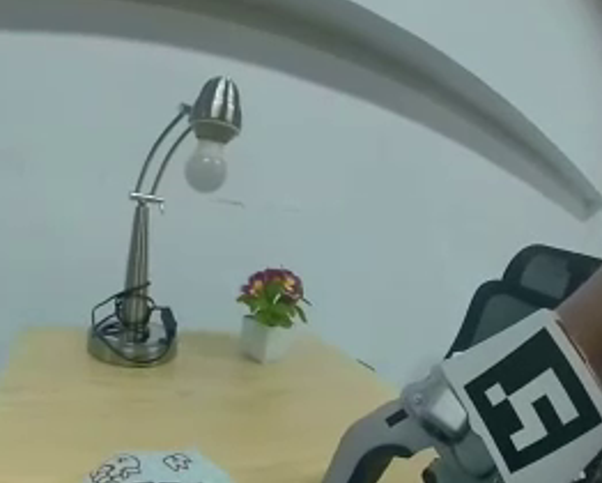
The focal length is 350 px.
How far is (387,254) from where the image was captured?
1191mm

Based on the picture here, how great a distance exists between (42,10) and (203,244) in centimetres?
64.3

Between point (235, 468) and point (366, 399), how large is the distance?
0.281m

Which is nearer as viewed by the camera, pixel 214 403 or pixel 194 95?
pixel 214 403

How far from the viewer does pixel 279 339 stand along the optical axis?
0.554 m

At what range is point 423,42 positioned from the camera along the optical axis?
3.198 feet

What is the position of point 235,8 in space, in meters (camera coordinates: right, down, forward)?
(-0.115, -0.572, 0.801)

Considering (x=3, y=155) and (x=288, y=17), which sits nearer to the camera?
(x=3, y=155)

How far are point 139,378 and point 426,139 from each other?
1.168 m

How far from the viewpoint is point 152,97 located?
0.709 metres

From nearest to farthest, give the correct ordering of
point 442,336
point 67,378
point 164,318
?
1. point 67,378
2. point 164,318
3. point 442,336

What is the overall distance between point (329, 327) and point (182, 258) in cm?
52.6

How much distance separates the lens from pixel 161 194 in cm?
74.3

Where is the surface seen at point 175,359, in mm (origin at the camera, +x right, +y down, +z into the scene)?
(-187, 184, 496)

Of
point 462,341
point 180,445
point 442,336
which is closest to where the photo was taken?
point 180,445

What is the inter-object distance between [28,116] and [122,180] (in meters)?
0.245

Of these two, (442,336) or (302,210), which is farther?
(442,336)

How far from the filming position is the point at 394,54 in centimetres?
105.6

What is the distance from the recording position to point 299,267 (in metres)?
0.990

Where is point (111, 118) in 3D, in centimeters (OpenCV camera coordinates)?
(-37.7, -28.1, 66.0)

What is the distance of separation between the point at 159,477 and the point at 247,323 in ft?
1.280

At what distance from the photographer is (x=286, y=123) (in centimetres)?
91.3

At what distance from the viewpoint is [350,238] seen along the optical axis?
3.558ft
